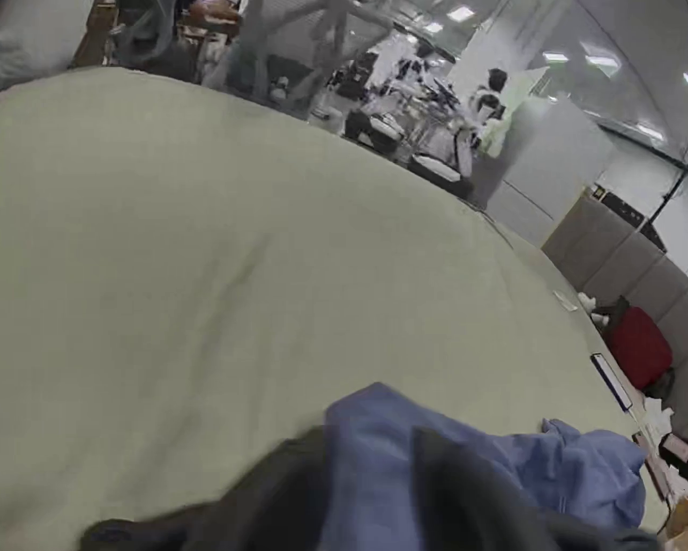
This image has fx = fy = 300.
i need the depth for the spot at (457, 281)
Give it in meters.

0.46 m

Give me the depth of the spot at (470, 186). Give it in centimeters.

283 cm

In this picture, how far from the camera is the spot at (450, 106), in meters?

2.60 m

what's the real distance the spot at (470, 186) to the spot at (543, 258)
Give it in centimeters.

202 cm

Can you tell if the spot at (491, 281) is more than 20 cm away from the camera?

Yep

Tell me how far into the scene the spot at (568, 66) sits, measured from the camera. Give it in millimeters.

4578 mm

